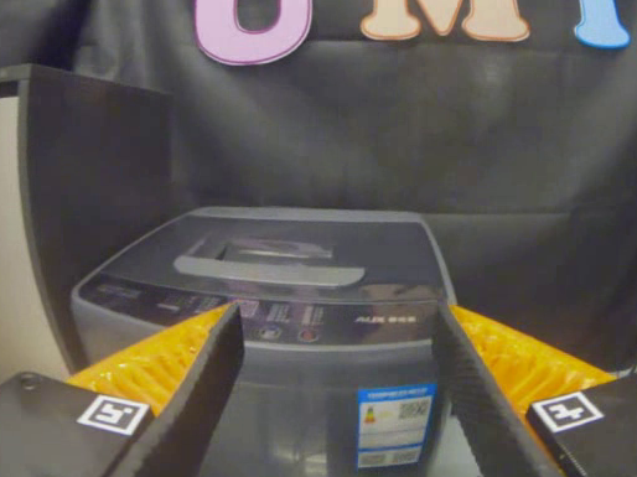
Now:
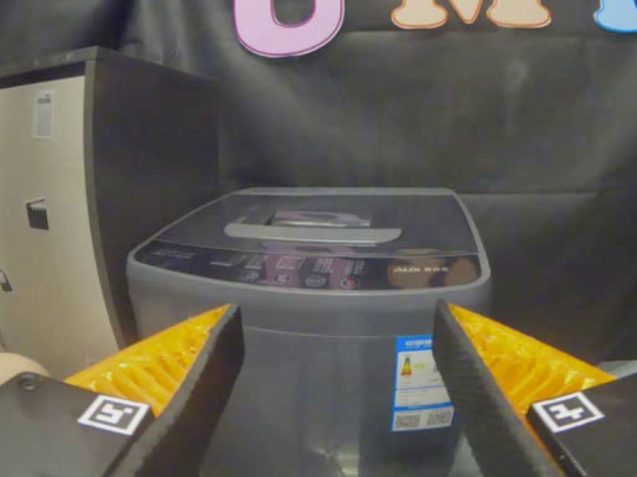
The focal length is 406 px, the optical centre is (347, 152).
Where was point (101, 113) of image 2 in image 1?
[36, 136]
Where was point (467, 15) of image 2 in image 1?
[442, 26]
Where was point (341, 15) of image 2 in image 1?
[308, 22]
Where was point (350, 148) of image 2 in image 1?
[311, 164]
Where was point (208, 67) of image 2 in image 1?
[166, 73]
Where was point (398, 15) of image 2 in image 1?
[368, 24]
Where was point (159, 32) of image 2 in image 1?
[116, 35]
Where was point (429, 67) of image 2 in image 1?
[399, 80]
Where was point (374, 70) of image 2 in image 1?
[341, 82]
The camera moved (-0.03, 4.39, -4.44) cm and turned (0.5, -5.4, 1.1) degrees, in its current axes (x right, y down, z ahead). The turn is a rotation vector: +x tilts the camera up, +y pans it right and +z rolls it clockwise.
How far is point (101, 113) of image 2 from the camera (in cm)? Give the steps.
Match in image 1: (36, 136)
Lens distortion: too large to triangulate
Depth by eye ~ 36.9 cm
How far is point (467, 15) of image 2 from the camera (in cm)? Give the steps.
Match in image 1: (442, 26)
Lens distortion: too large to triangulate
Depth by eye ~ 76.4 cm
